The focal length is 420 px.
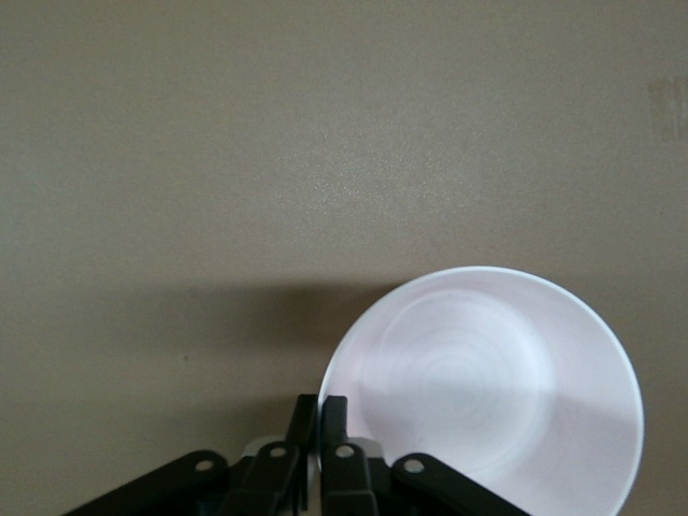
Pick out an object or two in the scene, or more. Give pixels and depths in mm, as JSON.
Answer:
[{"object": "pink bowl", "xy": [496, 387], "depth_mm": 190}]

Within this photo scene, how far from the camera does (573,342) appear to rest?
16.4 cm

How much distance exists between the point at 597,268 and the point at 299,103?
15.6 centimetres

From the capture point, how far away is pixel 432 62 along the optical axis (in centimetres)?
18.8

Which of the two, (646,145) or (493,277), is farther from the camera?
(646,145)

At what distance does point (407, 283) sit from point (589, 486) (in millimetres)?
100

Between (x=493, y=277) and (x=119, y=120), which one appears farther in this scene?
(x=119, y=120)

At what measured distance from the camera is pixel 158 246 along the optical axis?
0.630 ft

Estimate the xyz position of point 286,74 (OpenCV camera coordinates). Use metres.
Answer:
(-0.028, -0.086, 0.189)

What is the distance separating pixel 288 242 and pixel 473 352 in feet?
0.323

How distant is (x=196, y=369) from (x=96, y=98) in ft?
0.437

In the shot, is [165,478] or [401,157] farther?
[401,157]

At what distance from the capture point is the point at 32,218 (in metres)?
0.192

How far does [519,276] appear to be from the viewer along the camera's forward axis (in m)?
0.151

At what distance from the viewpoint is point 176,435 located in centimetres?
19.4

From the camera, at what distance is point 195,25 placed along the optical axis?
188 mm

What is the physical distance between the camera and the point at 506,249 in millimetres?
190

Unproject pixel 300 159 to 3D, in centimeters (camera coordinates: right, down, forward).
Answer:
(-2.1, -4.7, 19.0)
